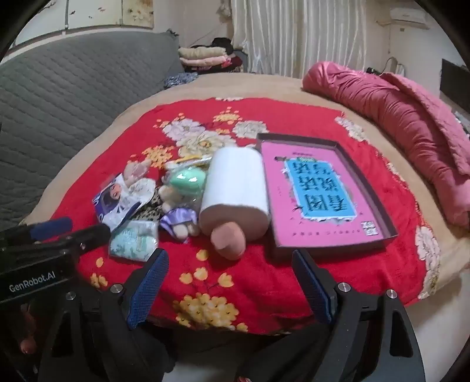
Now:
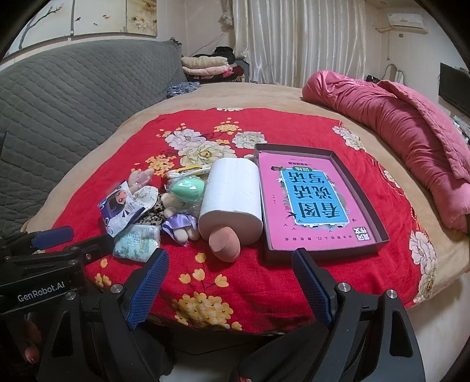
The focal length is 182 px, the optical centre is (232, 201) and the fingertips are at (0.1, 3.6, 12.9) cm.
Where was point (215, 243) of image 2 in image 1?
[219, 240]
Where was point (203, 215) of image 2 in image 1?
[205, 209]
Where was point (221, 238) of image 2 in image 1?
[225, 235]
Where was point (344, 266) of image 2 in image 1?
[354, 262]
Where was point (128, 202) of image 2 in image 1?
[123, 197]
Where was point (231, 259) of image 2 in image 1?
[236, 257]
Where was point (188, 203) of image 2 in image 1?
[187, 196]
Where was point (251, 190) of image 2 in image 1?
[256, 182]
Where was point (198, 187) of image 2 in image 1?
[198, 178]
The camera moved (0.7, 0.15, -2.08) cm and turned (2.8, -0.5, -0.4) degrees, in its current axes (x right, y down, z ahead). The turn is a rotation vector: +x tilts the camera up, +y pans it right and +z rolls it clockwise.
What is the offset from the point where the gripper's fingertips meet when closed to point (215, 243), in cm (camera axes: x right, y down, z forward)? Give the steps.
Same point in image 1: (219, 240)
Lens distortion: small
With the camera's turn undone = (219, 240) rotated by (-2.8, 0.5, 0.4) degrees = (220, 249)
Parallax in y = 249 − 243 = 6 px, too small to triangulate
Depth ≈ 23.0 cm
Right of the camera ≈ -2.1 cm
Down from the camera ≈ 5.5 cm
From the fingertips = (right, down, depth) − fingertips = (-2.1, 5.5, 23.0) − (0.1, 3.6, 12.9) = (-2.2, 1.9, 10.1) cm
If I closed now, would that point be between the fingertips? no
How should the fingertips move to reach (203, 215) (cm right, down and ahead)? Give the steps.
Same point in image 1: (205, 209)
Lens distortion: small
With the camera's turn undone = (205, 209) rotated by (-2.8, 0.5, 0.4) degrees = (206, 218)
Parallax in x = 206 − 203 = 3 px, too small to triangulate
Depth ≈ 23.3 cm
Right of the camera = (x − centre x) × depth ÷ focal length = (203 − 232) × 23.3 ÷ 182 = -3.7 cm
Down from the camera = (y − centre y) × depth ÷ focal length = (215 − 201) × 23.3 ÷ 182 = 1.8 cm
From the fingertips = (right, down, depth) − fingertips = (-3.7, 1.8, 23.3) − (0.1, 3.6, 12.9) = (-3.8, -1.8, 10.4) cm
If I closed now, would that point be between the fingertips? no
